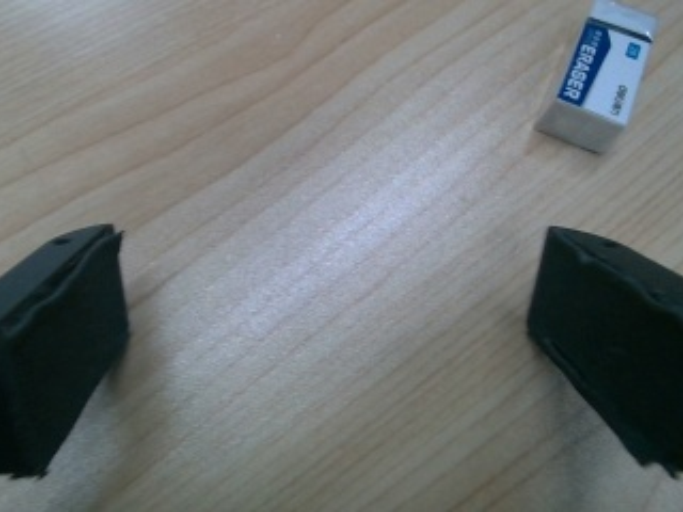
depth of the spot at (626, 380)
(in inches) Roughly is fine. 3 in
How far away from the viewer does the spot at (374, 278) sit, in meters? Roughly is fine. 0.11 m
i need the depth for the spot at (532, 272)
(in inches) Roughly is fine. 4 in
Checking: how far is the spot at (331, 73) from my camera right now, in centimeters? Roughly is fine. 13 cm
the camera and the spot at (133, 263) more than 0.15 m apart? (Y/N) N
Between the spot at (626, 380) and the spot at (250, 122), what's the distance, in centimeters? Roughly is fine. 10 cm
